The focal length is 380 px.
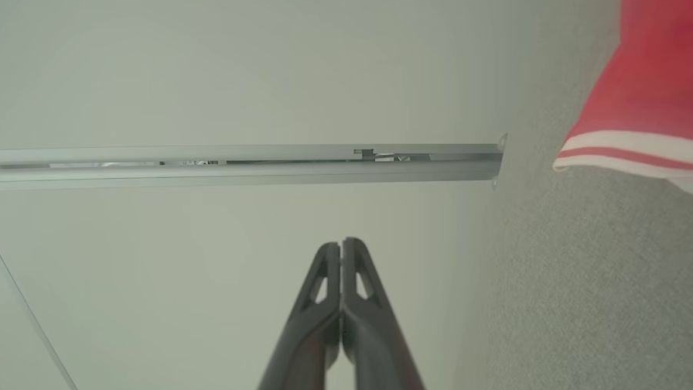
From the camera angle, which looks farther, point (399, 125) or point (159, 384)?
point (159, 384)

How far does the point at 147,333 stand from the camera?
0.898 meters

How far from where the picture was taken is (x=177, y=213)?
73.7 centimetres

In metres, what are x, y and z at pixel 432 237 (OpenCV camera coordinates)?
(0.171, 0.086, 0.759)

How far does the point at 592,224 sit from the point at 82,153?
0.775 m

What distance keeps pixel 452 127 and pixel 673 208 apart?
0.496m

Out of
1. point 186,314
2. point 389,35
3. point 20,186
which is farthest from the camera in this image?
point 186,314

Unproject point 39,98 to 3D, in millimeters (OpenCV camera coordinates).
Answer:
(-517, -163, 630)

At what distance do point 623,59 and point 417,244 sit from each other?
2.100ft

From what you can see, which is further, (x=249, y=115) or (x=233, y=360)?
(x=233, y=360)

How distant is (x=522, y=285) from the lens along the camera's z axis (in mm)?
315

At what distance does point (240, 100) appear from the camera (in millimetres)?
637

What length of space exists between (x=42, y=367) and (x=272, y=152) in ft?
3.026

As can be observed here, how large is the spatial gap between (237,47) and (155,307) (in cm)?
61.4

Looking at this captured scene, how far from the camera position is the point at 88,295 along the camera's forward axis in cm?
84.0

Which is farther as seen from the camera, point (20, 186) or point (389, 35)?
point (20, 186)

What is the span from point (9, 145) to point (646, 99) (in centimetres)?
89.3

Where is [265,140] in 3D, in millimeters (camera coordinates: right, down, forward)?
(-142, -95, 670)

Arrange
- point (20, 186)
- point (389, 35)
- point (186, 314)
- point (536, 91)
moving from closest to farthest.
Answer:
point (536, 91) < point (389, 35) < point (20, 186) < point (186, 314)

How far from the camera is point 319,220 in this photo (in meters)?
0.745

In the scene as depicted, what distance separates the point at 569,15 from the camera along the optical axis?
0.270 m

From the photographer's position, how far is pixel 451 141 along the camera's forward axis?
2.199 ft

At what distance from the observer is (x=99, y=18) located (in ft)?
1.885
